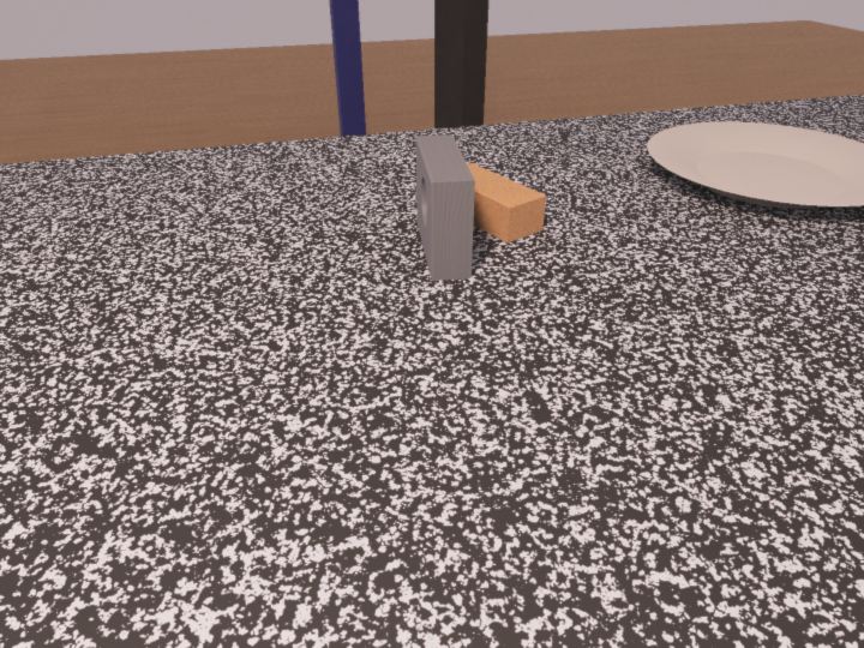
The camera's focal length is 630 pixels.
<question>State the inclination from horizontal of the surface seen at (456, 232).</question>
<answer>90°.</answer>
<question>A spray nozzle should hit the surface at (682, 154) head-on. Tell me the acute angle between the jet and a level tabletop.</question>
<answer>69°.</answer>
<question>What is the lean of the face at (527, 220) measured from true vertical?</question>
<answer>0°.</answer>
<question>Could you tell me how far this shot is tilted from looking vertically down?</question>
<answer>56°.</answer>
